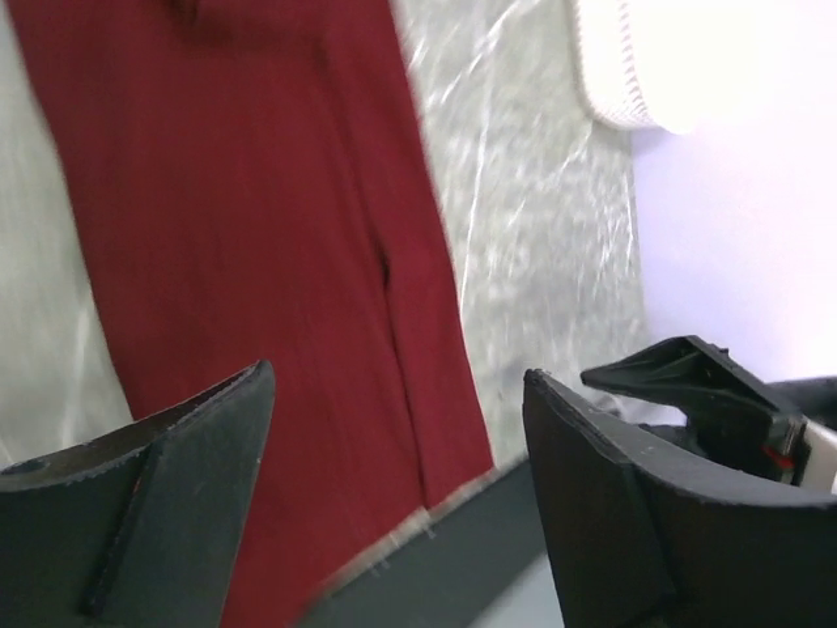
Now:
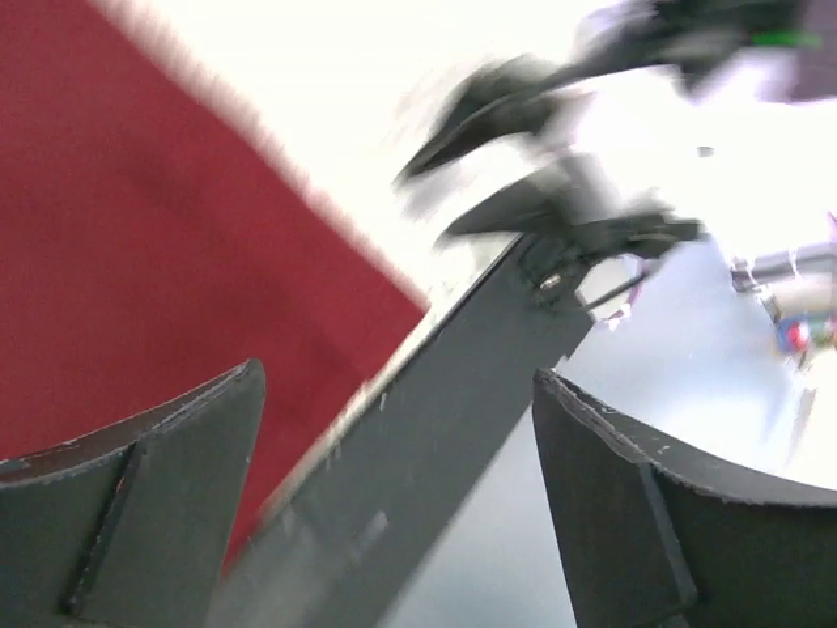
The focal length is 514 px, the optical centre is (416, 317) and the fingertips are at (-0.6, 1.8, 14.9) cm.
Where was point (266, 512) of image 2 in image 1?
[320, 594]
